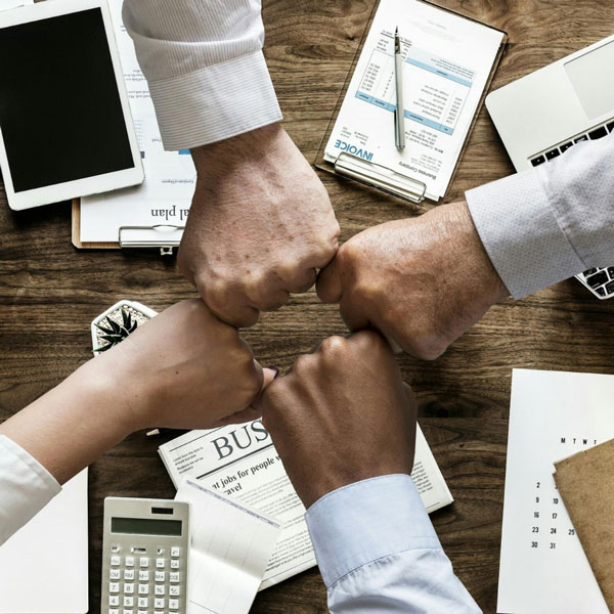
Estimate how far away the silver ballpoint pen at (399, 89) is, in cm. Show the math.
Edges: (398, 29), (400, 152)
Real size across the view ≈ 17.4 cm
Size in the image = √((400 - 398)² + (152 - 29)²) = 123 px
Focal length ≈ 770 px
Distance = focal length × real size / size in the image = 770 × 17.4 / 123 = 108.9 cm
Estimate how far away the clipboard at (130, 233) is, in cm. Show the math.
Edges: (71, 223), (182, 236)
Real size across the view ≈ 15.9 cm
Size in the image = √((182 - 71)² + (236 - 223)²) = 112 px
Distance = focal length × real size / size in the image = 770 × 15.9 / 112 = 109.3 cm
